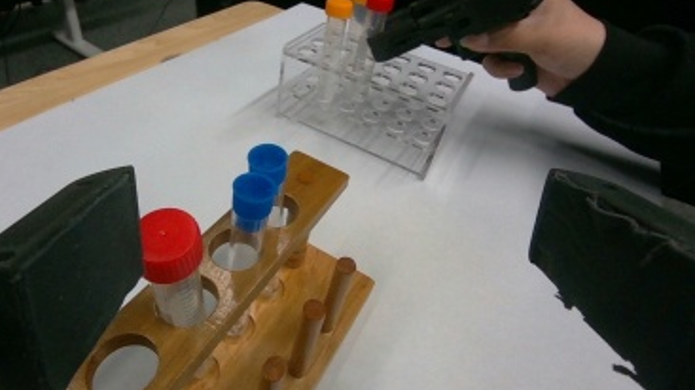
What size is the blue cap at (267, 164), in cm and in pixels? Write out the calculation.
Actual size ≈ 1.5 cm
Edges: (249, 164), (286, 164)
Apparent size = 286 - 249 = 37 px
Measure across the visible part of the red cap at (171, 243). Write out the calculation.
Actual size ≈ 2.2 cm
Edges: (169, 208), (174, 280)
Apparent size = √((174 - 169)² + (280 - 208)²) = 72 px
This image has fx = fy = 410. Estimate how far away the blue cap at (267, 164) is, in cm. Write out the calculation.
Distance from the camera = focal length × actual size / apparent size = 410 × 1.5 / 37 = 16.6 cm
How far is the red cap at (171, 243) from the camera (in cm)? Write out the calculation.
Distance from the camera = focal length × actual size / apparent size = 410 × 2.2 / 72 = 12.5 cm
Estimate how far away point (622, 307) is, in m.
0.067
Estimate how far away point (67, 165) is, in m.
0.323
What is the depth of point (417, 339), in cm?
24.5
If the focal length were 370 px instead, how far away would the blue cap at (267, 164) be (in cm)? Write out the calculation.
Distance from the camera = focal length × actual size / apparent size = 370 × 1.5 / 37 = 15.0 cm
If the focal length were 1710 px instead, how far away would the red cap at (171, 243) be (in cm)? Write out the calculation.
Distance from the camera = focal length × actual size / apparent size = 1710 × 2.2 / 72 = 52.3 cm
